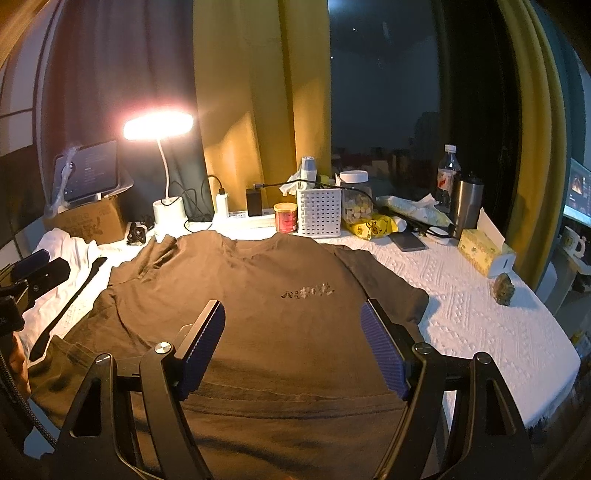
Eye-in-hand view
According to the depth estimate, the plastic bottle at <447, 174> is 47.4 cm from the camera.
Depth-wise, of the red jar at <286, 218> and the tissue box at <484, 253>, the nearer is the tissue box.
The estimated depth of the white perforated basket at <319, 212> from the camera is 49.1 cm.
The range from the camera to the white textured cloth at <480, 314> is 25.3 cm.
